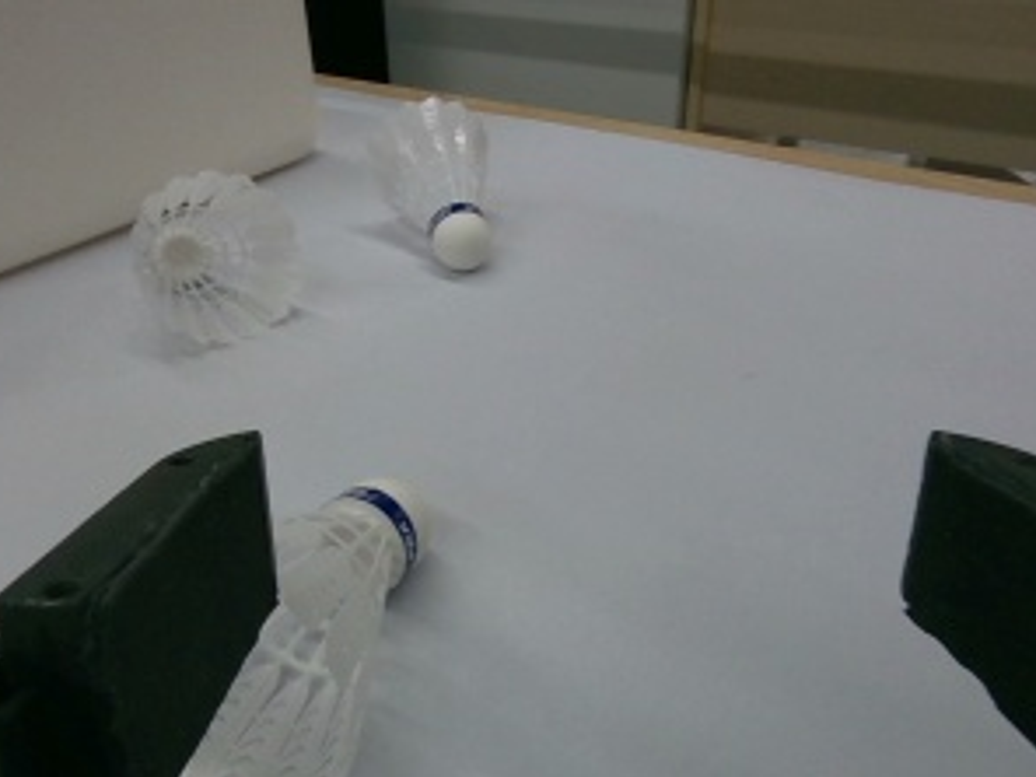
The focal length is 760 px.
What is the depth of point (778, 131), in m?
1.423
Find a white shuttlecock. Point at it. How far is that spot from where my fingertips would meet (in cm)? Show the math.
Where the fingertips would meet: pixel (580, 463), depth: about 11.2 cm
White shuttlecock: pixel (425, 148), depth: about 34.2 cm
Ahead = object depth - fingertip depth = 34.2 - 11.2 = 23.0 cm
Right of the fingertips: about -5.2 cm
Down from the fingertips: about -12.8 cm
Distance = sqrt(ahead^2 + right^2 + down^2) = sqrt(23.0^2 + (-5.2)^2 + (-12.8)^2) = 26.8 cm
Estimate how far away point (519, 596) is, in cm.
19.1
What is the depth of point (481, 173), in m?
0.356
